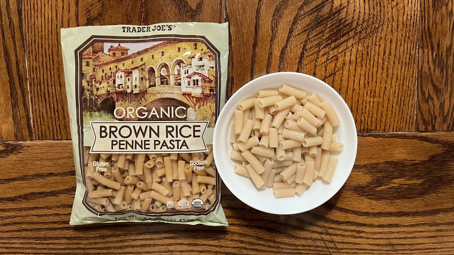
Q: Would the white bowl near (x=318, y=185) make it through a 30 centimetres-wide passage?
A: yes
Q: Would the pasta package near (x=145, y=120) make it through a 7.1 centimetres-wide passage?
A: no
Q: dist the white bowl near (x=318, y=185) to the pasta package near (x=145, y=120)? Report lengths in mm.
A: 226 millimetres
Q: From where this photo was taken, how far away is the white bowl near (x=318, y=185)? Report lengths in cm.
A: 48.0 centimetres
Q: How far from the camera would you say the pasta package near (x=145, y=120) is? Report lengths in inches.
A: 18.4 inches
